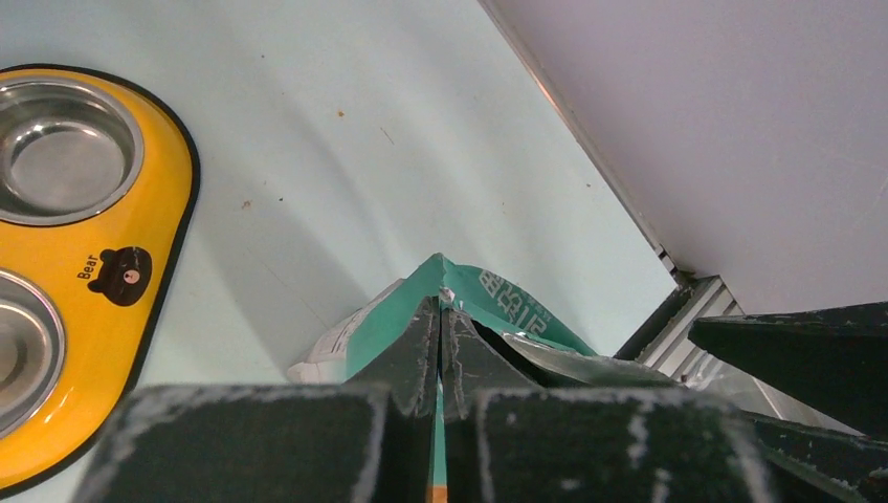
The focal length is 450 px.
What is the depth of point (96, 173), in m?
0.415
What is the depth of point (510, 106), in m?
0.617
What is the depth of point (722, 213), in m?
0.619
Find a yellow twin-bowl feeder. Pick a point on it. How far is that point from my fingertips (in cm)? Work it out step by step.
Where the fingertips would meet: at (442, 310), depth ≈ 14.9 cm
Yellow twin-bowl feeder: at (100, 168), depth ≈ 41.7 cm
Ahead = object depth − fingertip depth = 41.7 − 14.9 = 26.8 cm
Right of the fingertips ≈ -32.3 cm
Down from the fingertips ≈ -9.7 cm
Distance = √(ahead² + right² + down²) = √(26.8² + (-32.3)² + (-9.7)²) = 43.1 cm
